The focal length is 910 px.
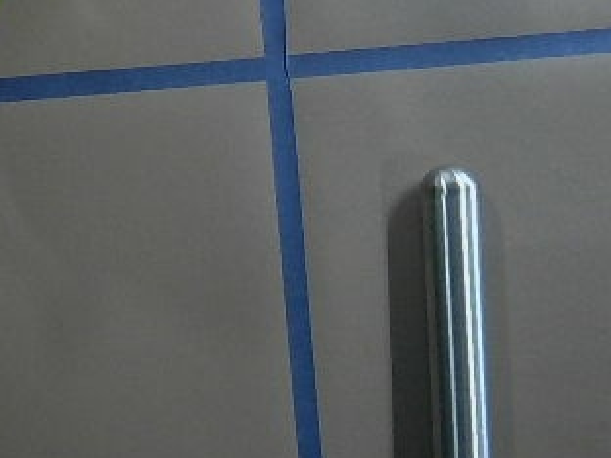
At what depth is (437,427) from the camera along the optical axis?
1.207ft

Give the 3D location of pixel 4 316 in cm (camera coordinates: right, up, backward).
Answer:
(-12.2, -3.5, -36.3)

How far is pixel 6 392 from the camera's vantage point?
1.195 ft

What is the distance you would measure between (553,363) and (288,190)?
0.130m

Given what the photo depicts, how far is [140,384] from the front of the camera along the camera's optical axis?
0.370 meters

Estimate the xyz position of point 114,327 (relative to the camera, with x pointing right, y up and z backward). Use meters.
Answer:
(-0.078, -0.040, -0.368)

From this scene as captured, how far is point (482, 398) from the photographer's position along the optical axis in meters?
0.366

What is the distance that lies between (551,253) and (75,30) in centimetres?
21.5

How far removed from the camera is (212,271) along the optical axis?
370mm

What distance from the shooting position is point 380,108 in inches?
14.73

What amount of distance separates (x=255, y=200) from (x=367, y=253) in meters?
0.050

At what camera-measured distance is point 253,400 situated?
374mm

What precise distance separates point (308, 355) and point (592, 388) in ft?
0.386

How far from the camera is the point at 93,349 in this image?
367 millimetres

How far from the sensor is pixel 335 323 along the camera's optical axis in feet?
1.233

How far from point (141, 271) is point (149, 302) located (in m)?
0.013

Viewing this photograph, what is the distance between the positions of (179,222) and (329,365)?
85 mm

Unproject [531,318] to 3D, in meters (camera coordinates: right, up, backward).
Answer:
(0.092, -0.036, -0.384)
